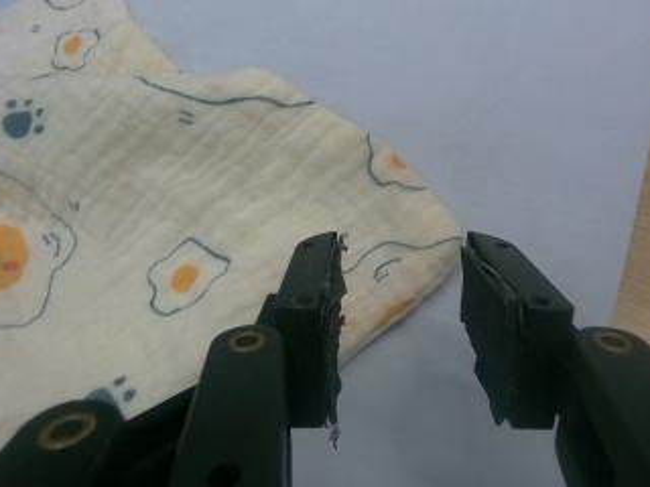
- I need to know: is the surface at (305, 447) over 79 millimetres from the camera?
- Yes
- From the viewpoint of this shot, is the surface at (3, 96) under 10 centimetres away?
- No
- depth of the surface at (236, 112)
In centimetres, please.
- 17.9 centimetres.
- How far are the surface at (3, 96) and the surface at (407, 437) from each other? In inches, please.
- Roughly 8.8 inches in a straight line.
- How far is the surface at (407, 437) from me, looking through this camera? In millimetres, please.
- 124 millimetres.
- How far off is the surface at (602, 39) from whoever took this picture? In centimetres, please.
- It's roughly 17.4 centimetres from the lens.
